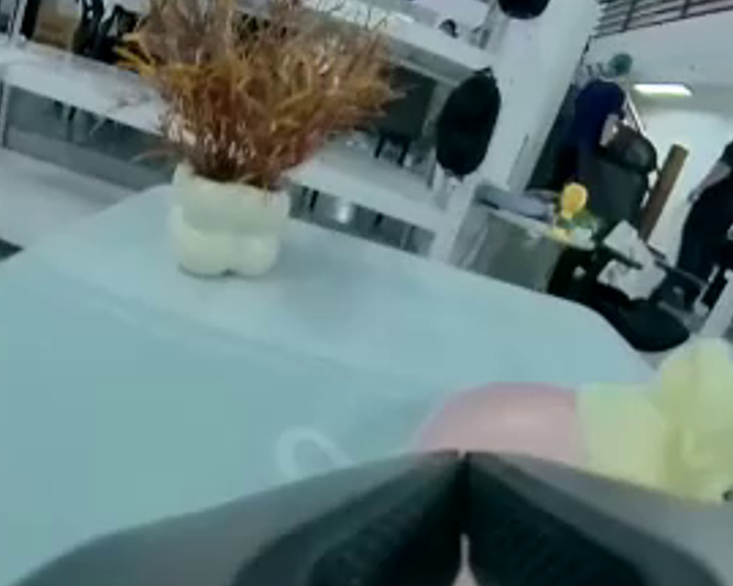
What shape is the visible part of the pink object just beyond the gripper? It has a rounded, curved outline.
Would the spot at (x=164, y=273) be more than 0.13 meters from the camera in this shot? Answer in JSON. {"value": true}
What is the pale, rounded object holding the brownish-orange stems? A vase
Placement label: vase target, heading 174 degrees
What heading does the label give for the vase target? The label gives a heading of 174 degrees.
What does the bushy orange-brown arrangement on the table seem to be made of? It seems to be made of dried grasses or plant stems.
What's the distance to the spot at (x=562, y=279) from the camera position? Answer in metres. Answer in JSON. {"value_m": 1.485}
how far is it the spot at (x=510, y=391) to the spot at (x=164, y=273)
Answer in metres. Answer in JSON. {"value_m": 0.279}
the depth at the spot located at (x=693, y=418)? Answer in metres. Answer in JSON. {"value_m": 0.110}
